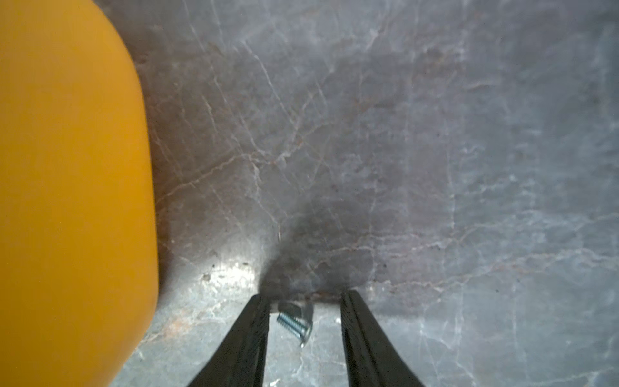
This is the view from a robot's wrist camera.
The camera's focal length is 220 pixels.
**Question:** How far apart are the jaw tips and the screw at (293, 324) in inches? Number only.
**Answer:** 0.4

